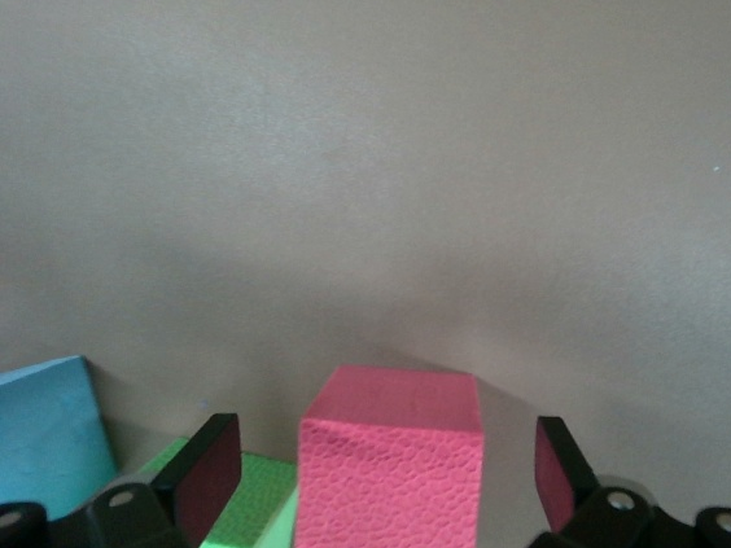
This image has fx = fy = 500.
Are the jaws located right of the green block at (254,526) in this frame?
Yes
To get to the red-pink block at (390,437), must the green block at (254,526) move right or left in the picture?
Right
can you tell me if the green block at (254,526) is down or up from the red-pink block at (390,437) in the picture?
Down
